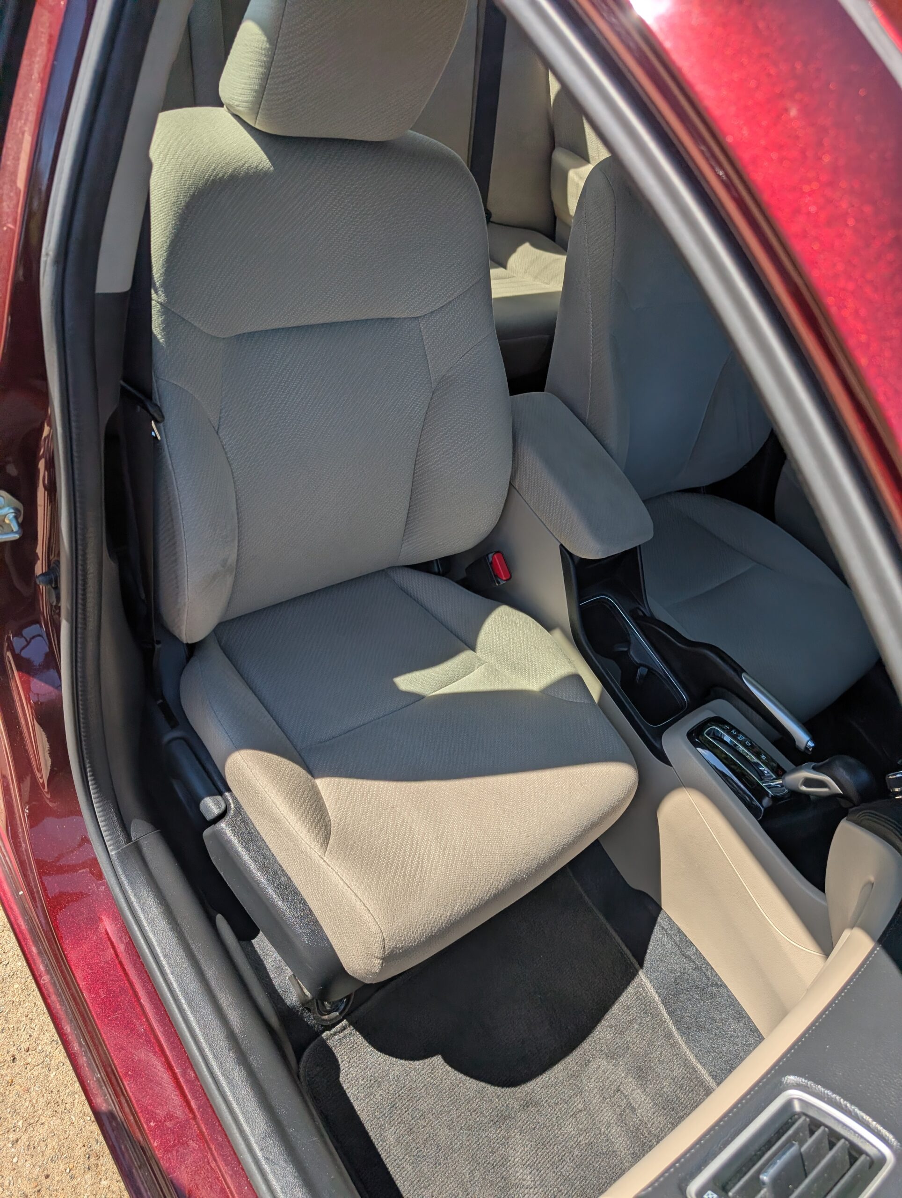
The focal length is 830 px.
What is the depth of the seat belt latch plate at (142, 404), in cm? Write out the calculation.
Edge pixels: (121, 380), (161, 437)
True size ≈ 6.9 cm
Apparent size = √((161 − 121)² + (437 − 380)²) = 70 px
Distance = focal length × true size / apparent size = 830 × 6.9 / 70 = 81.8 cm
